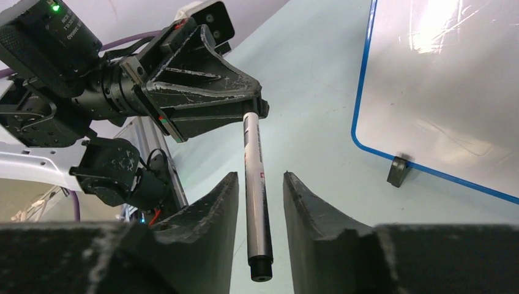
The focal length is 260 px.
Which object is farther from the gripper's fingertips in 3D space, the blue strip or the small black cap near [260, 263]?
the blue strip
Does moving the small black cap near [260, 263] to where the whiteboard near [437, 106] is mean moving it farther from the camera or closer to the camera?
farther
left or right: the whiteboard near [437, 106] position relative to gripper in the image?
right
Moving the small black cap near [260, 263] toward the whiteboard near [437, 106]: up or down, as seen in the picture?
up
